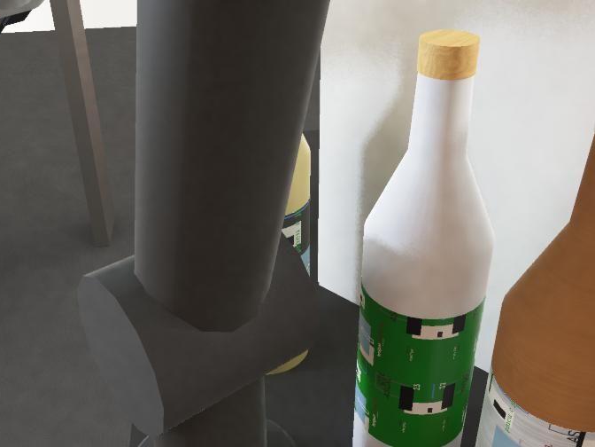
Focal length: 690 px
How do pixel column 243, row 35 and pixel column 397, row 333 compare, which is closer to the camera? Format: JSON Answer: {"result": "pixel column 243, row 35"}
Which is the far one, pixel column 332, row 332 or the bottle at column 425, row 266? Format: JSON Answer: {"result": "pixel column 332, row 332"}
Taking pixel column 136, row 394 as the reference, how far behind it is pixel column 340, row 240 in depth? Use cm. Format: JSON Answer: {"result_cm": 28.5}
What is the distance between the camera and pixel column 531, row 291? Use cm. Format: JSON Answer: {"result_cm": 32.8}
